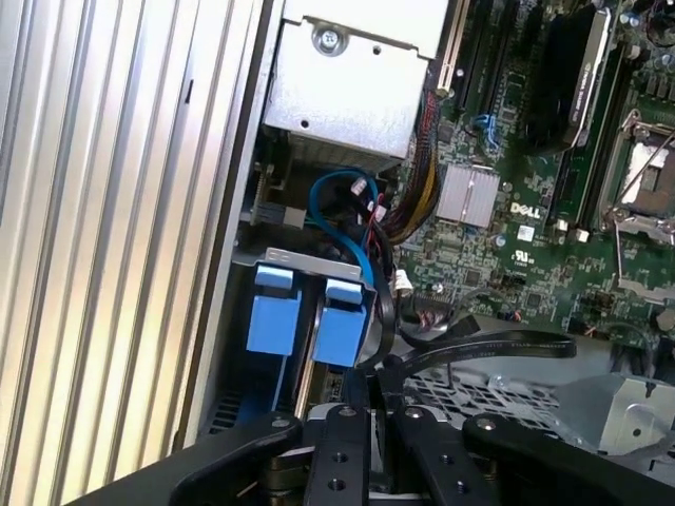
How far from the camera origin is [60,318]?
32.8 centimetres

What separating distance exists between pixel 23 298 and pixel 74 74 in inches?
6.98

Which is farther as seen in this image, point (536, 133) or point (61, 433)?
point (61, 433)

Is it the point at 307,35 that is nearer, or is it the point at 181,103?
the point at 307,35

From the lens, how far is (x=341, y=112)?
0.173m

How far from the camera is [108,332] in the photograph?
33.4 cm

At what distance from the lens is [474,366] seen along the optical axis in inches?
14.26

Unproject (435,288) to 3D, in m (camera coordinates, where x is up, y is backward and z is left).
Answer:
(-0.024, -0.332, -0.077)

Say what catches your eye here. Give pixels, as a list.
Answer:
- flat black disk wire [496,342]

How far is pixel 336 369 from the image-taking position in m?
0.200

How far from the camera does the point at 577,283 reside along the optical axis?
350mm

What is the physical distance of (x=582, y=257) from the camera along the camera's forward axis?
0.347 meters

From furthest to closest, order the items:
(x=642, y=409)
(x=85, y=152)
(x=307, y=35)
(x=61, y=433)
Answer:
1. (x=61, y=433)
2. (x=85, y=152)
3. (x=642, y=409)
4. (x=307, y=35)

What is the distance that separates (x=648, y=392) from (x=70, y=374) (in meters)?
0.428

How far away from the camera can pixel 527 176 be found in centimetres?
33.3

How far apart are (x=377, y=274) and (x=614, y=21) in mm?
214

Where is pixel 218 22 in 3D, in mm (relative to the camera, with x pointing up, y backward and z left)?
(182, -320, 93)

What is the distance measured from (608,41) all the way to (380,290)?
209 mm
